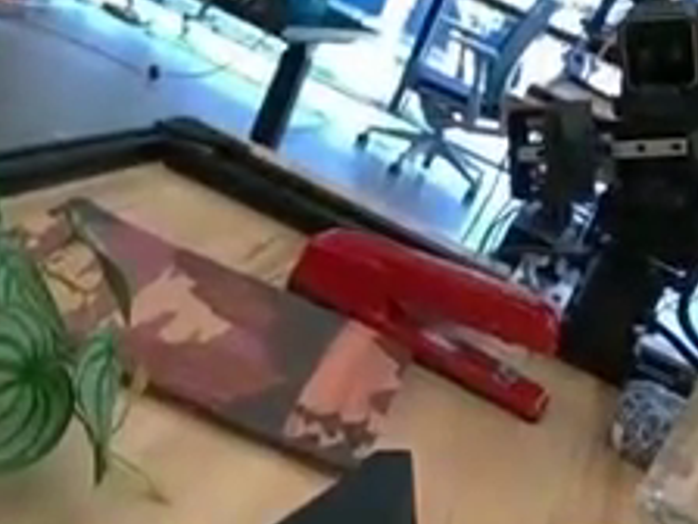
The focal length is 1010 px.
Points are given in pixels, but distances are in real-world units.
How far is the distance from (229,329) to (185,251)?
0.284 ft

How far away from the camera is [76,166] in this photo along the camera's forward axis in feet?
2.405

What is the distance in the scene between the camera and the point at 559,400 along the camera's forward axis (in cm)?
70.1

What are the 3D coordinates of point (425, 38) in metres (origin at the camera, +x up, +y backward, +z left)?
(0.907, -4.208, -0.327)

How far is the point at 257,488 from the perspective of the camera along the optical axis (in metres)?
0.454

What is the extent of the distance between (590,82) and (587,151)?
5.1cm

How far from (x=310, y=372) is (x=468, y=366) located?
0.440 ft

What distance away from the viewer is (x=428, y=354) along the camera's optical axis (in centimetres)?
66.0

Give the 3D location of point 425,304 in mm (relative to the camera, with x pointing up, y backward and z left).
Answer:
(-28, -665, -52)

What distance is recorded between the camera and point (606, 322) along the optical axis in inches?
29.62

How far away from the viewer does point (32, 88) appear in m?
3.821

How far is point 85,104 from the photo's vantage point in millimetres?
3896

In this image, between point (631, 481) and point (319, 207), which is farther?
point (319, 207)

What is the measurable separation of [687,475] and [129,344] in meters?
0.313

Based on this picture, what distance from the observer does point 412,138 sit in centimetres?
433.5

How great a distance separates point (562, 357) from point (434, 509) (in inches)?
12.36

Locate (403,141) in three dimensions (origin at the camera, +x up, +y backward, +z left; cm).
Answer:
(50.3, -434.1, -24.5)

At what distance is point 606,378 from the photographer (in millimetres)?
758

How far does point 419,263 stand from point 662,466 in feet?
0.680
